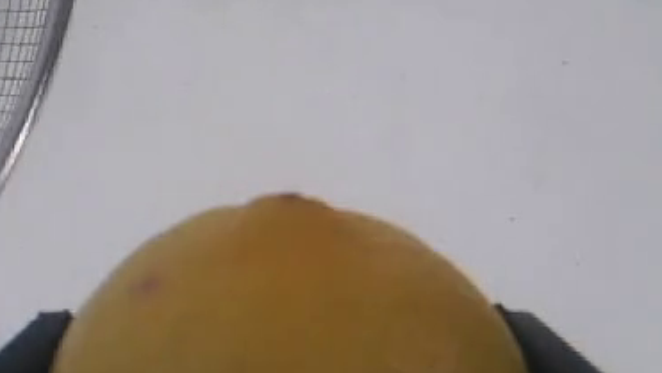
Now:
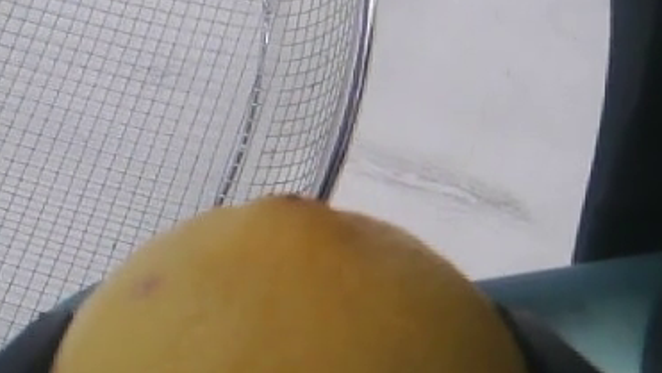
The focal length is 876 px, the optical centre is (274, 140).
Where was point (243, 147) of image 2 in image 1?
out of view
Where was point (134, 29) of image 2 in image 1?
out of view
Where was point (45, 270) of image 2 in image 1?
out of view
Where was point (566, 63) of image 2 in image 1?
out of view
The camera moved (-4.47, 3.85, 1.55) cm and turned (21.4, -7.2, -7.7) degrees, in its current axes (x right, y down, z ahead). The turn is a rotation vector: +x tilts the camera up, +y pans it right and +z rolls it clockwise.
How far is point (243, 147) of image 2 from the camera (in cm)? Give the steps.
Match in image 1: out of view, so can't triangulate
Depth: about 32.9 cm
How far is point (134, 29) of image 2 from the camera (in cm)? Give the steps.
Match in image 1: out of view, so can't triangulate
Depth: about 35.3 cm
